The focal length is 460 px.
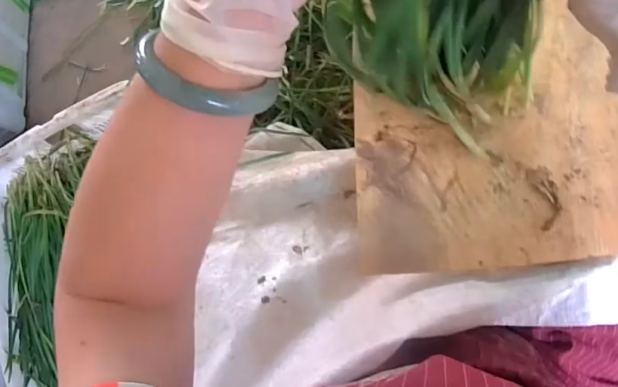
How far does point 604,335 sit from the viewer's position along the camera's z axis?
1.148 ft

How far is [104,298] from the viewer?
8.22 inches

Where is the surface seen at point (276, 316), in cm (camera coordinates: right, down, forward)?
(-3.2, 11.6, 42.9)

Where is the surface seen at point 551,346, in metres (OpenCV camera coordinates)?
(0.205, 0.139, 0.349)

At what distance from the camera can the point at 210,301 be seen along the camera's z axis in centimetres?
44.9

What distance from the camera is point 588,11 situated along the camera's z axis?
163 millimetres

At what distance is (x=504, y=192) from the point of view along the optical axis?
1.253 ft

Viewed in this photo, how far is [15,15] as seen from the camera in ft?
3.779

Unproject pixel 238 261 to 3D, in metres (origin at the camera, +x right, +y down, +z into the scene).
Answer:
(-0.073, 0.069, 0.468)

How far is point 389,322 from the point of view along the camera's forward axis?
0.366m

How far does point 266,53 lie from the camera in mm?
191

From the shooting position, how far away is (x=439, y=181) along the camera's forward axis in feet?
1.312
